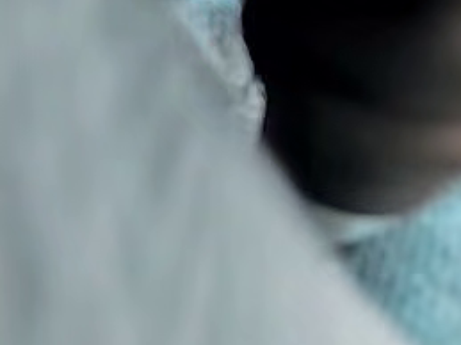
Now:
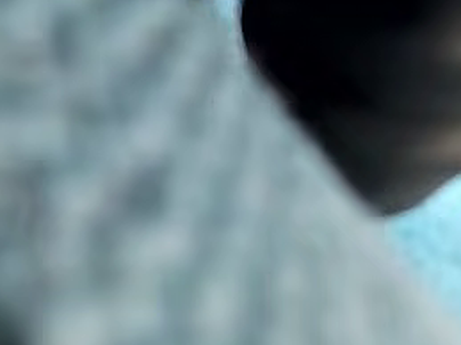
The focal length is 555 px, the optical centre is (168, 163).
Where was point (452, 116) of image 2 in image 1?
on the gripper
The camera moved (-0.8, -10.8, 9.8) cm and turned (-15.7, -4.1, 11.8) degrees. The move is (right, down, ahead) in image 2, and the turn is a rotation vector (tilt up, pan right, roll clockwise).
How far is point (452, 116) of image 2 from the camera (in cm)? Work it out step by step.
Match in image 1: it moves with the camera, so can't triangulate
Estimated depth ~ 6.0 cm
